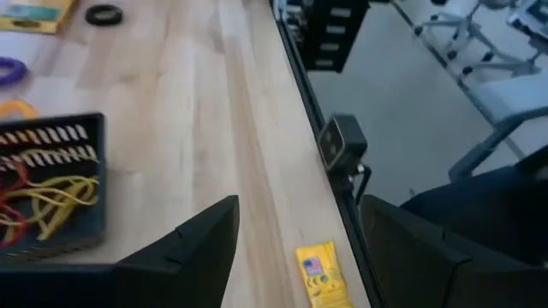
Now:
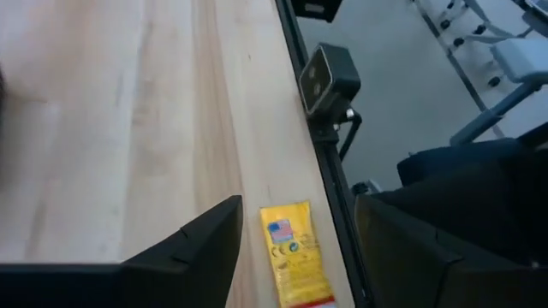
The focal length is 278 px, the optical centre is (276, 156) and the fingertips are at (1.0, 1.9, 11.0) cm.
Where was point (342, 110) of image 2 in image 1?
[354, 166]
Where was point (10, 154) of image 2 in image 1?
[115, 215]
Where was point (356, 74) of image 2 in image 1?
[363, 136]
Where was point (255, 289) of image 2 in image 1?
out of view
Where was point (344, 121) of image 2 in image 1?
[357, 174]
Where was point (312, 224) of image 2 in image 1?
[337, 260]
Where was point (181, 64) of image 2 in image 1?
[224, 135]
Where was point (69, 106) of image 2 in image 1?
[149, 173]
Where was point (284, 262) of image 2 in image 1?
[317, 291]
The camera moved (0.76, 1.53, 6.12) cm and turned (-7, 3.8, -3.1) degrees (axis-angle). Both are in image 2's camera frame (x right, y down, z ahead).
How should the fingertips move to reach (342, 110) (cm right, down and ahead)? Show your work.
Same point in image 1: (354, 166)
Lens distortion: small
Without the rotation = (354, 166) rotated by (7, -3.8, 3.1) degrees = (335, 136)
Parallax in y = 136 - 110 = 26 px
Pixels from centre = 136 - 156 = -20 px
Depth = (focal length × move down - pixels from centre × move ahead) / parallax = (278 × 1.53 - (-20) × 6.12) / 26 = (425.34 - (-122.4)) / 26 = 547.74 / 26 = 21.1 cm
Right of the camera = (x - centre x) × depth / focal length = (342 - 276) × 21.1 / 278 = 5.0 cm
Down from the camera = (y - centre y) × depth / focal length = (110 - 156) × 21.1 / 278 = -3.5 cm
From the fingertips = (right, down, depth) - fingertips = (5.0, -3.5, 21.1) - (1.0, 1.9, 11.0) = (4.0, -5.4, 10.1) cm
Between the fingers? no
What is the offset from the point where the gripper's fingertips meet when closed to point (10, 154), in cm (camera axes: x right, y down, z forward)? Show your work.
Same point in image 1: (115, 215)
Lens distortion: small
Without the rotation = (115, 215) rotated by (7, -3.8, 3.1) degrees = (90, 173)
Parallax in x = 90 - 10 = 80 px
Pixels from centre = 90 - 276 = -186 px
Depth = (focal length × move right - pixels from centre × move ahead) / parallax = (278 × 0.76 - (-186) × 6.12) / 80 = (211.28 - (-1138.32)) / 80 = 1349.6 / 80 = 16.9 cm
Right of the camera ≈ -16.4 cm
Down from the camera ≈ -0.1 cm
From the fingertips = (right, down, depth) - fingertips = (-16.4, -0.1, 16.9) - (1.0, 1.9, 11.0) = (-17.4, -2.0, 5.9) cm
Between the fingers? no
